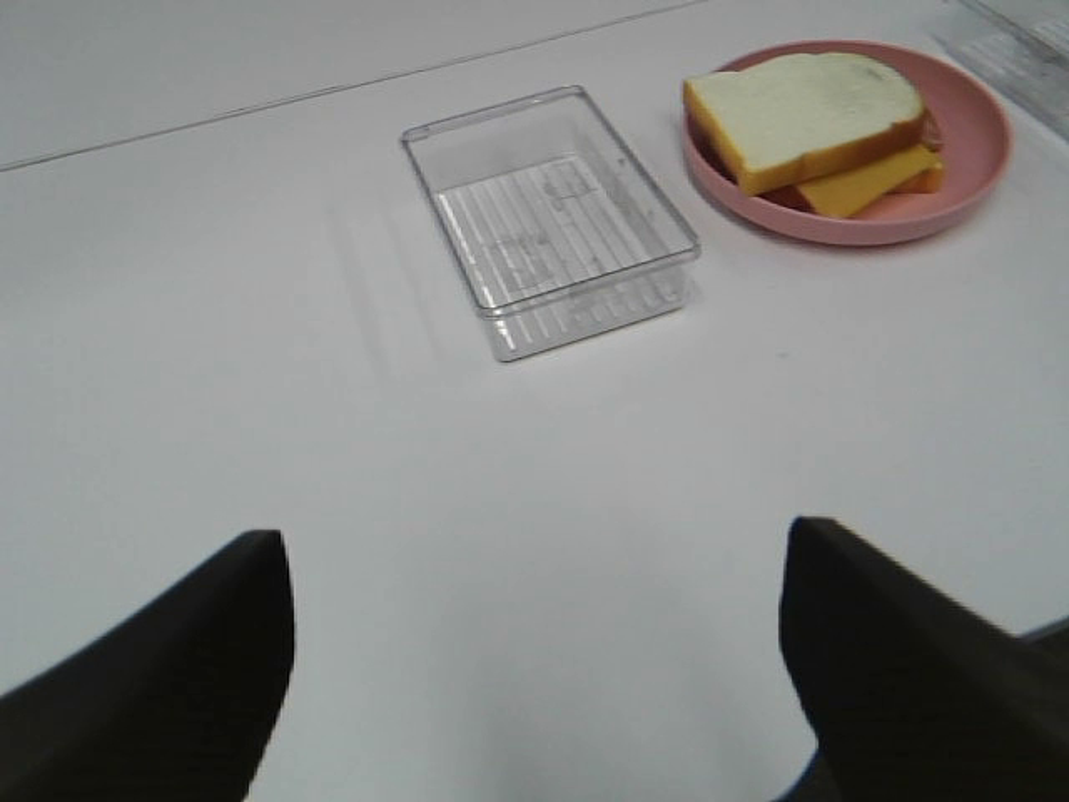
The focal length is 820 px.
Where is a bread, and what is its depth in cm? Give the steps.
Position in the image: (795, 117)
Edge pixels: (710, 139), (914, 88)
Apparent span = sqrt((914 - 710)^2 + (139 - 88)^2) = 210 px
True span: about 13.2 cm
Distance = focal length * true span / apparent span = 820 * 13.2 / 210 = 51.5 cm
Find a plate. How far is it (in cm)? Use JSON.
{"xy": [977, 134], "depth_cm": 55.5}
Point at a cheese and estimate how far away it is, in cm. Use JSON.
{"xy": [844, 192], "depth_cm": 52.1}
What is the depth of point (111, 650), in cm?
8.4
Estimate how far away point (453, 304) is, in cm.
51.2
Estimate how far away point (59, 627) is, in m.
0.39
